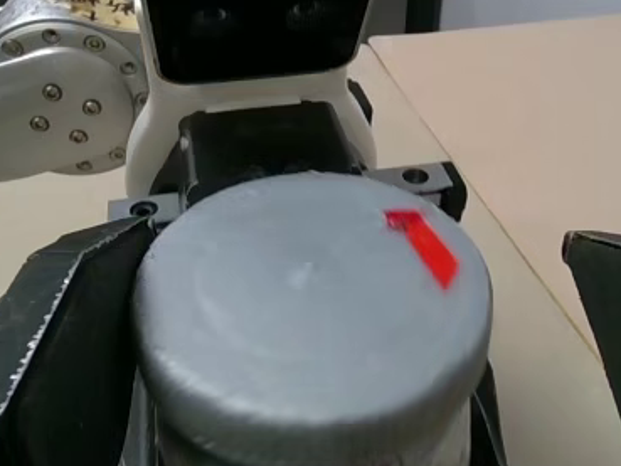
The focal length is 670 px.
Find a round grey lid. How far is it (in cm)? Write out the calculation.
Position in the image: (307, 291)
Edge pixels: (135, 323), (488, 323)
Span in the image = 488 - 135 = 353 px
Real span: about 4.2 cm
Distance = focal length * real span / span in the image = 670 * 4.2 / 353 = 8.0 cm
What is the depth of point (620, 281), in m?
0.088
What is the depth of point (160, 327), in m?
0.080
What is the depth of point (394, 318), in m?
0.079
